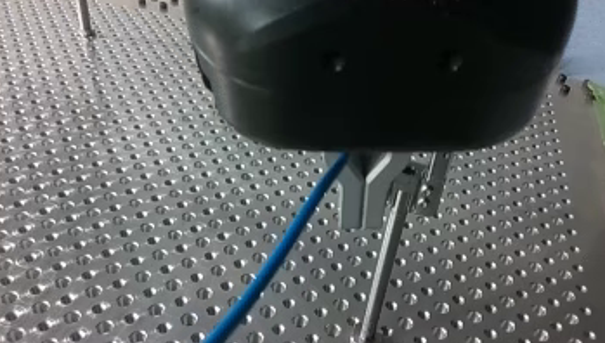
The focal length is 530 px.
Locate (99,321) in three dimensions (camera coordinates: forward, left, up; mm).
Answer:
(296, 112, -83)

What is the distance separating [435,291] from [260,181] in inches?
6.25

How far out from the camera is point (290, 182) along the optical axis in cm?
41.4

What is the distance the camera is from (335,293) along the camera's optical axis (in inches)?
12.75

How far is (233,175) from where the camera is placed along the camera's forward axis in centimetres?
41.5

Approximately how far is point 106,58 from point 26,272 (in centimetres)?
30.2

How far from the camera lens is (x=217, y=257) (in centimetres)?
34.2

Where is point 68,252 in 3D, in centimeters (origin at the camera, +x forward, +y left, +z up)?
(33.6, 14.7, -5.1)

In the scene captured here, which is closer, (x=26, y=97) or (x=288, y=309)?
(x=288, y=309)

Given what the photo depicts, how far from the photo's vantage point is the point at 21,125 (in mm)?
447

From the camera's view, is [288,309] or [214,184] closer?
[288,309]

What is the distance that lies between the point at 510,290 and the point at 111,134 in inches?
13.09

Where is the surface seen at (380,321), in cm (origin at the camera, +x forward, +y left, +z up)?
(30.9, -4.6, -8.9)

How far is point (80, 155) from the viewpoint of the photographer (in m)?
0.420

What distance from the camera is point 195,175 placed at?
0.411 m

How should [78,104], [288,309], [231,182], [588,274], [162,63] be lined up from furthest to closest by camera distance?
[162,63]
[78,104]
[231,182]
[588,274]
[288,309]

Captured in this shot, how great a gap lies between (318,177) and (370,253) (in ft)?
0.295

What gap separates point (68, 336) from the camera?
28.6 cm

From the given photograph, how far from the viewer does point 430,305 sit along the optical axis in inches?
12.66

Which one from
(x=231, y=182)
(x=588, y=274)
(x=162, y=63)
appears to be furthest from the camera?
(x=162, y=63)

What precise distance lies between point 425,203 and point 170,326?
163 millimetres

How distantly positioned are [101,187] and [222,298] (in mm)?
141

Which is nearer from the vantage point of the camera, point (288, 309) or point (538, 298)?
point (288, 309)
